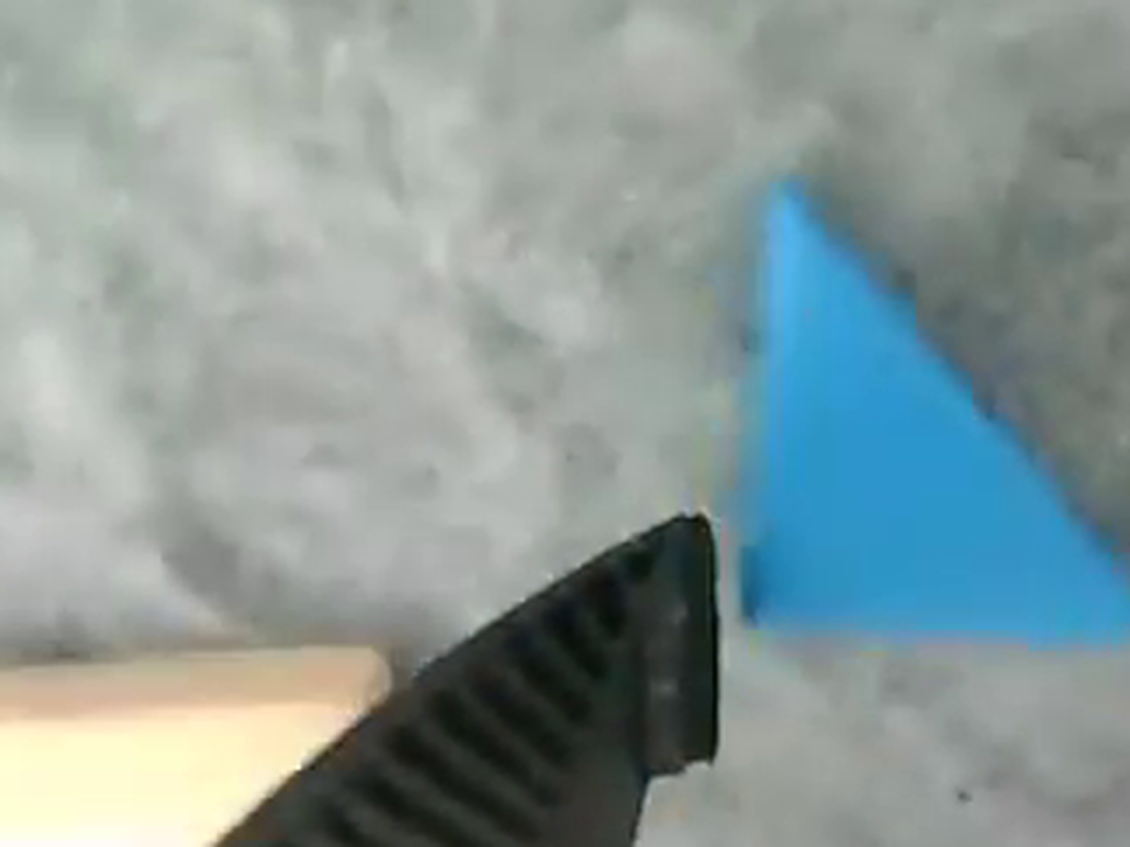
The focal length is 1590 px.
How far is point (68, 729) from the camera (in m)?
0.136
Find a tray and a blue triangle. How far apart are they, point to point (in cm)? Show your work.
Tray: at (68, 719), depth ≈ 13.6 cm
Blue triangle: at (890, 470), depth ≈ 13.3 cm
Offset across the image ≈ 7.3 cm
Depth offset = 13.6 − 13.3 = 0.3 cm
Total distance = √(offset across the image² + depth offset²) = √(7.3² + 0.3²) = 7.3 cm
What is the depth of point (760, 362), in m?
0.134
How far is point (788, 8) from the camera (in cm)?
12.6
